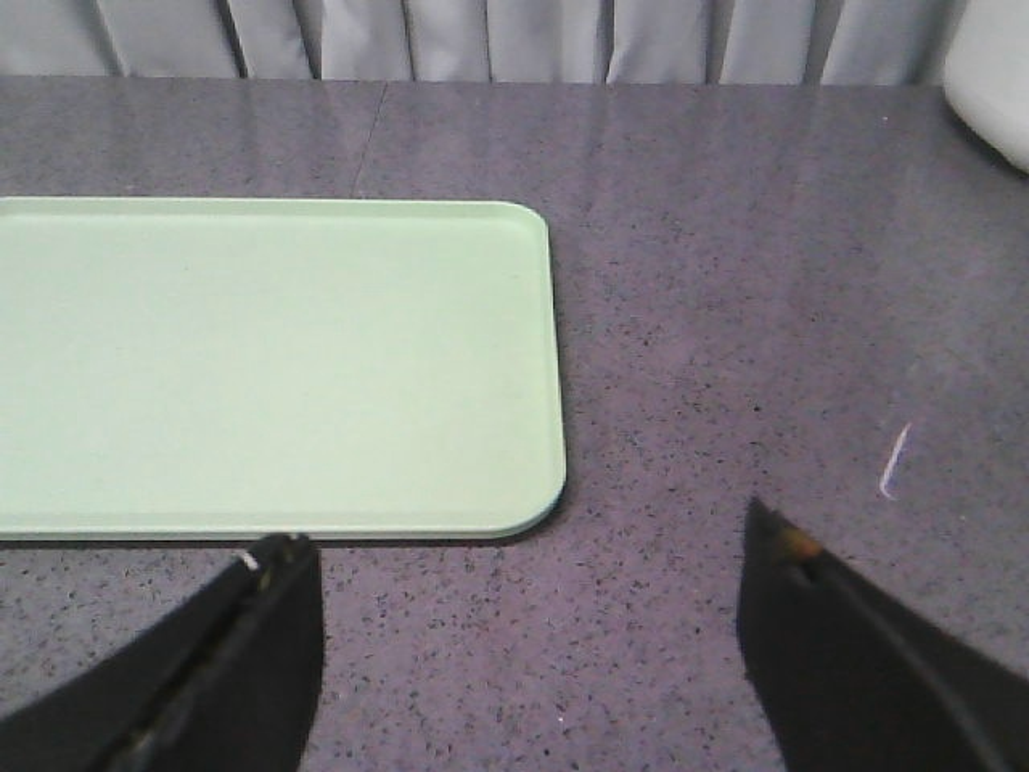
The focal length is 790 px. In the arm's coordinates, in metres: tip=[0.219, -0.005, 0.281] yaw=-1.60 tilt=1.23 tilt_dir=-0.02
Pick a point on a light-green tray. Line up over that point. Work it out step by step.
Light-green tray: pixel (227, 369)
Where the gripper would land: below the picture
Error right in the picture ≈ -0.153 m
Error up in the picture ≈ 0.241 m
Picture right, in the arm's axes = (cos(yaw), sin(yaw)) = (cos(-1.60), sin(-1.60)) = (-0.029, -1.000)
Picture up, in the arm's axes = (-sin(yaw), cos(yaw)) = (1.000, -0.029)
Move = error right × picture right + error up × picture up = -0.153 × (-0.029, -1.000) + 0.241 × (1.000, -0.029) = (0.245, 0.146) m
Target = tip + move = (0.219, -0.005) + (0.245, 0.146) = (0.464, 0.141) m
Length of the move = √(0.245² + 0.146²) = 0.285 m
Lined up before the move (within 0.02 m)? 0.285 ≥ 0.02, so no
